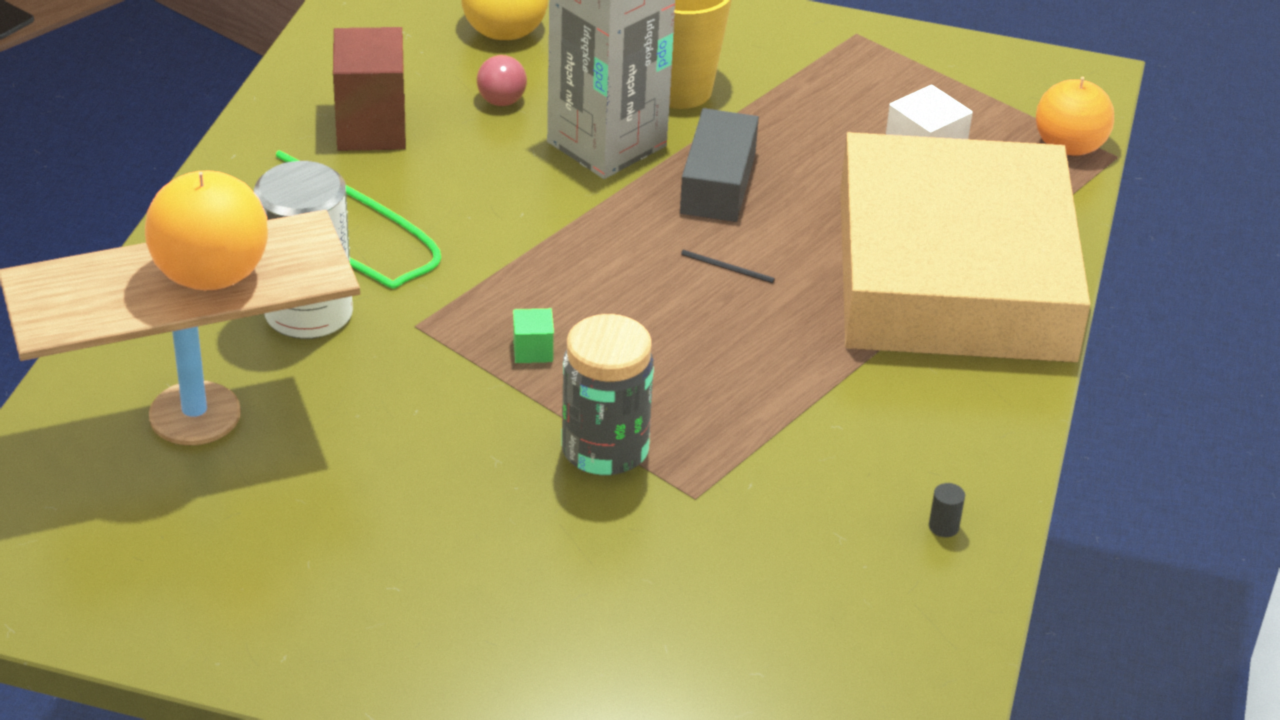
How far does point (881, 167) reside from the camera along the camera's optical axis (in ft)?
5.963

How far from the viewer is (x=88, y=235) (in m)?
2.973

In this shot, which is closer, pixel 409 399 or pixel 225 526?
pixel 225 526

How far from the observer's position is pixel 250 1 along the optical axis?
3.252m

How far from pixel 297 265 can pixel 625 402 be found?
0.804 ft

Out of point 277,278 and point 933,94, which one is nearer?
point 277,278

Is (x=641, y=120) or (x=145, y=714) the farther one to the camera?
(x=641, y=120)

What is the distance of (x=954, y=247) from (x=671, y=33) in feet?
0.979

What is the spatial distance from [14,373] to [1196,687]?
1420mm

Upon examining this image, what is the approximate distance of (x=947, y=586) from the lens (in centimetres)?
155.4

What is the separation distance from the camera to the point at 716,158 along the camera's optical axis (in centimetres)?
185.0

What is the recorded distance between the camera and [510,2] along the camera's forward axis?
1.993 metres

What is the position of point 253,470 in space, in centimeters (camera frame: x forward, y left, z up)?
(161.3, 27.1, -7.7)

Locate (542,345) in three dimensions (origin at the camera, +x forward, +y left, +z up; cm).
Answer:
(170.0, 7.2, 1.1)

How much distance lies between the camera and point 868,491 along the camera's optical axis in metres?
1.621

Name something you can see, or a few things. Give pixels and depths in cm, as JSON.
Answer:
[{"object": "cap", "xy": [946, 510], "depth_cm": 157.2}]

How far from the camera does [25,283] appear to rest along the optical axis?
1.559 metres

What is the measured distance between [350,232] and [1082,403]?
4.106 feet
